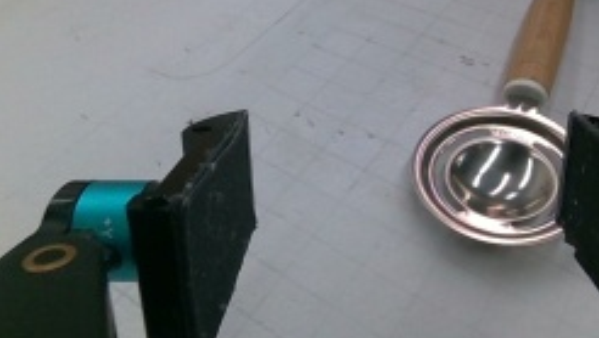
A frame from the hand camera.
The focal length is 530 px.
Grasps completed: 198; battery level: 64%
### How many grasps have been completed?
198 grasps have been completed.

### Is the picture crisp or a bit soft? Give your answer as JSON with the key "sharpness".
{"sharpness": "a bit soft"}

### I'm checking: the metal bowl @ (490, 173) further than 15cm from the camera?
yes

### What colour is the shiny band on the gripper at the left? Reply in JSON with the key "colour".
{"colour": "teal"}

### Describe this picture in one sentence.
A metal kitchen utensil with a round head and a wooden handle lies on a pale surface marked with faint lines, with the black fingers of a gripper at the left and right.

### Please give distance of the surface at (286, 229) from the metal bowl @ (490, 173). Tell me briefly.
My estimate is 8.8cm.

